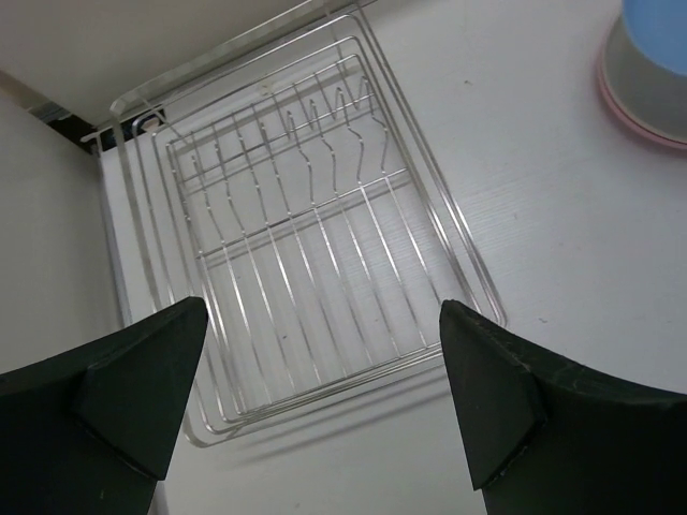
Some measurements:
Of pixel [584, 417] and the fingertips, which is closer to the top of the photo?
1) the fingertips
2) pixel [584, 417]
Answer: 1
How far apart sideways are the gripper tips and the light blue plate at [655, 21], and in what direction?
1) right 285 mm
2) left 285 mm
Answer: 1
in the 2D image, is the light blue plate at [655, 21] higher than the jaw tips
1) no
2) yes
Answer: 2
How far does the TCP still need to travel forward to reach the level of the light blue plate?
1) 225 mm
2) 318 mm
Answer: 2
